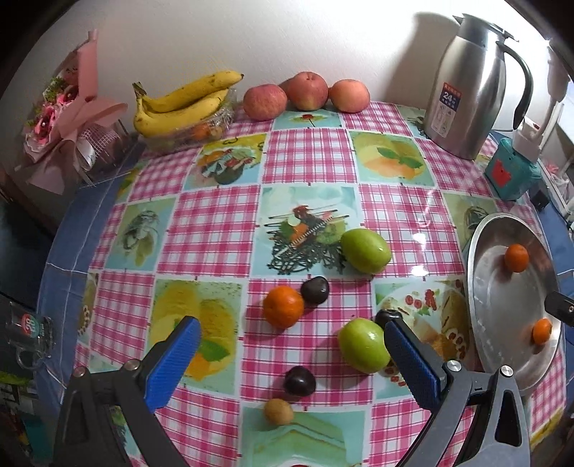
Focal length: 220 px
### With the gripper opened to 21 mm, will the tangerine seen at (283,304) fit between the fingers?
Nope.

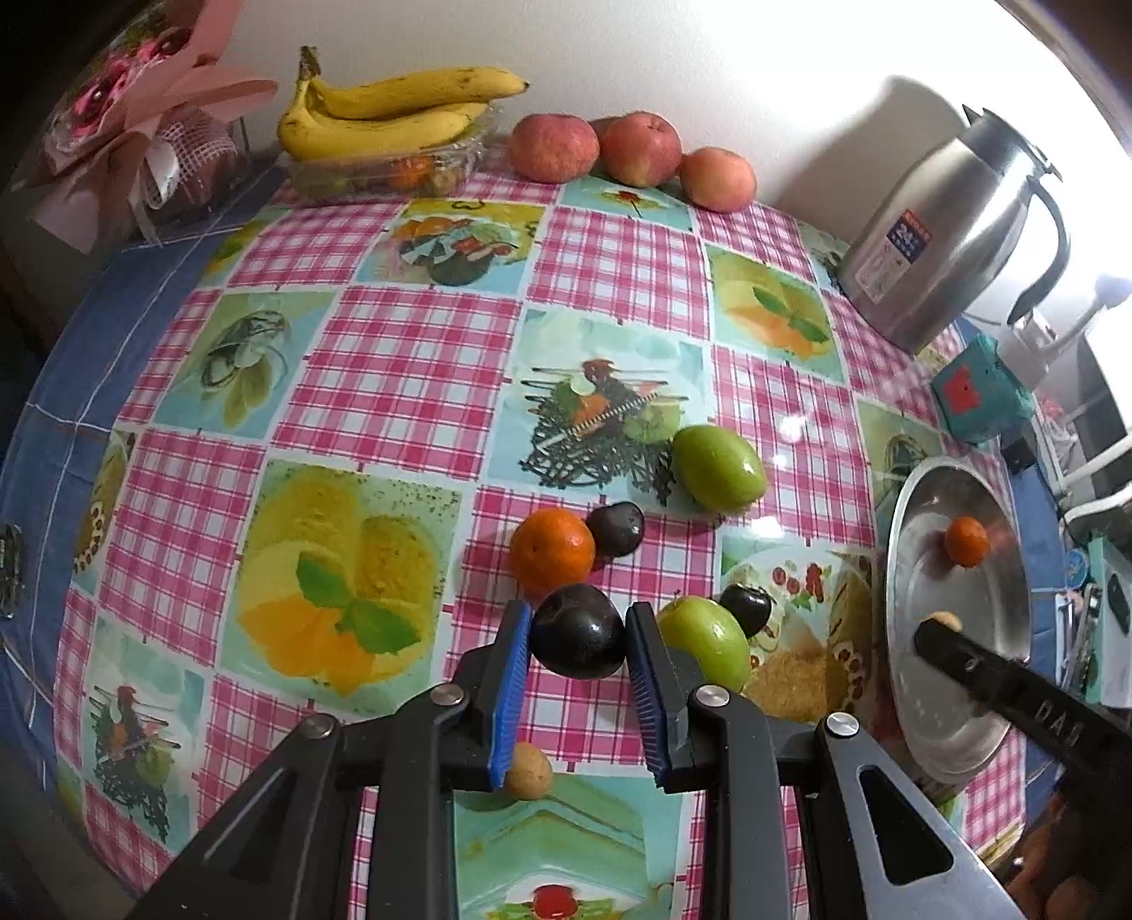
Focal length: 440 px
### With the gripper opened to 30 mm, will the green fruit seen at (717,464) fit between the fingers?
Nope.

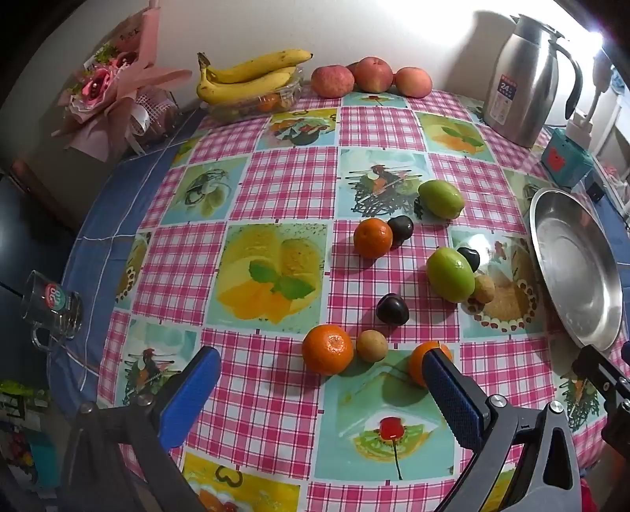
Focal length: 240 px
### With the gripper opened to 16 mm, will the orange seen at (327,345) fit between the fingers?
Nope.

